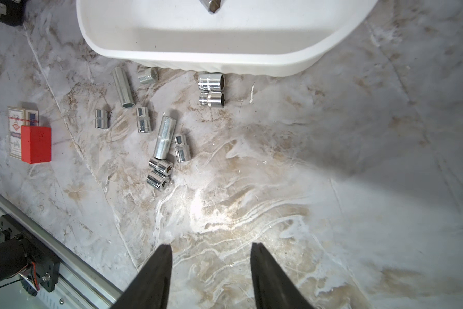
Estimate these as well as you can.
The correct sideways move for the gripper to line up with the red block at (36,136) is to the left.
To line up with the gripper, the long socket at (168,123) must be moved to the right in this image.
